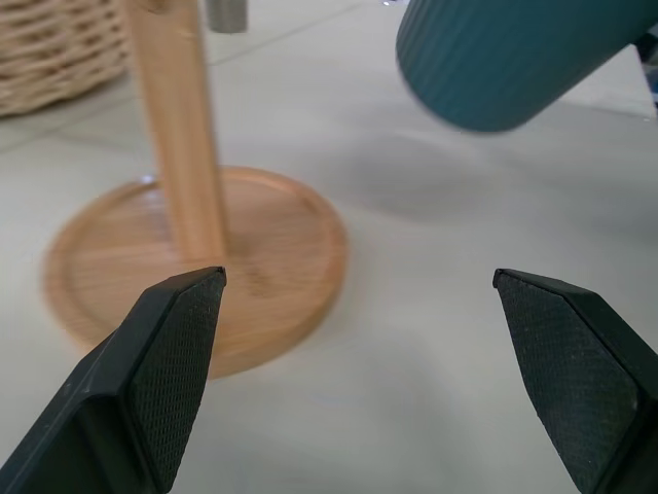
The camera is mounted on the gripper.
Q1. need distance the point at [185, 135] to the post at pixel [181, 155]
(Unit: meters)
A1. 0.009

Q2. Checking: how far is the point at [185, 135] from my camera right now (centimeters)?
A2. 14.0

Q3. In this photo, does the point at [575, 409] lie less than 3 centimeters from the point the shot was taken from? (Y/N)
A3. N

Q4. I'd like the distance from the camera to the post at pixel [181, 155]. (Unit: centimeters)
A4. 14.5

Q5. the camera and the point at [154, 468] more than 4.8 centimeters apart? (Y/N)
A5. Y

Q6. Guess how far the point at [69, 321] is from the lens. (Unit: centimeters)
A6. 15.4

